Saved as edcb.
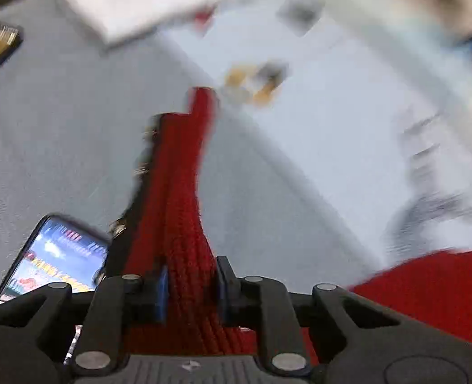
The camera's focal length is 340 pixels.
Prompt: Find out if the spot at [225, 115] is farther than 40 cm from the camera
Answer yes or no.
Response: no

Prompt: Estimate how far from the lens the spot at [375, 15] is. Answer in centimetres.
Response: Somewhere near 51.4 cm.

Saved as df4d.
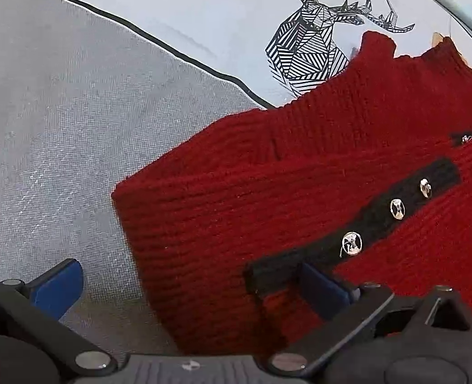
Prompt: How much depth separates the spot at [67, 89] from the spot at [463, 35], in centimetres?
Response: Just about 14.8 cm.

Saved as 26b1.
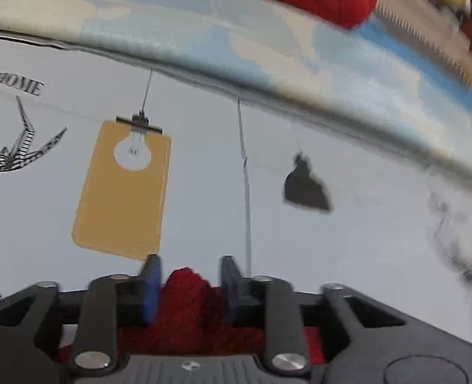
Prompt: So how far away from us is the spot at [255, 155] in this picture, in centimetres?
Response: Roughly 31.5 cm from the viewpoint.

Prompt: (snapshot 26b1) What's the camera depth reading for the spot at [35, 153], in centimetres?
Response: It's roughly 21.4 cm from the lens.

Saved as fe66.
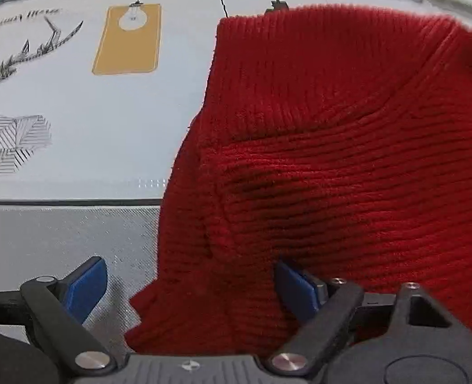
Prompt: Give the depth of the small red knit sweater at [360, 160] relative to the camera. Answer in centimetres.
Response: Approximately 15.3 cm.

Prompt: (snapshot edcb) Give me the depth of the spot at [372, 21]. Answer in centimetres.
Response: About 49.9 cm.

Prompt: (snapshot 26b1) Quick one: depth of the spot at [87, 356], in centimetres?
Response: 5.8 cm.

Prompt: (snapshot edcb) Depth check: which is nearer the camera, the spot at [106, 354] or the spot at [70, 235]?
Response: The spot at [106, 354], it seems.

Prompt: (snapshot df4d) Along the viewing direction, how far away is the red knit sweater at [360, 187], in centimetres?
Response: The camera is 17.8 cm from the red knit sweater at [360, 187].

